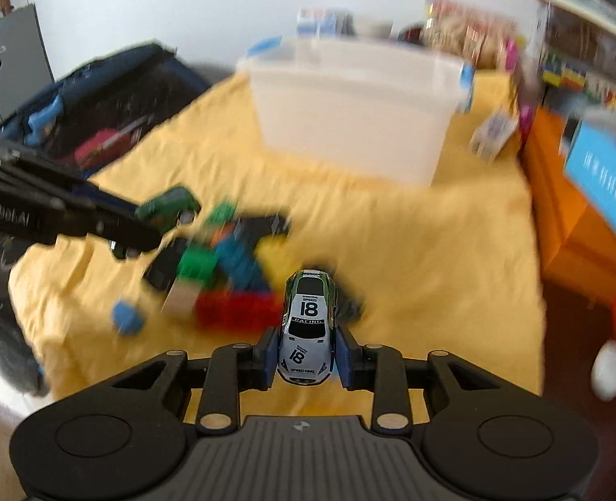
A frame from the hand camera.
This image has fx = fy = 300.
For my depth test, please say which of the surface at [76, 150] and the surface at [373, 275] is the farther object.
the surface at [76, 150]
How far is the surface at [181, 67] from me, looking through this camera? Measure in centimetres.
72.7 centimetres
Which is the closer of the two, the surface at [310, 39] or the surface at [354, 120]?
the surface at [354, 120]
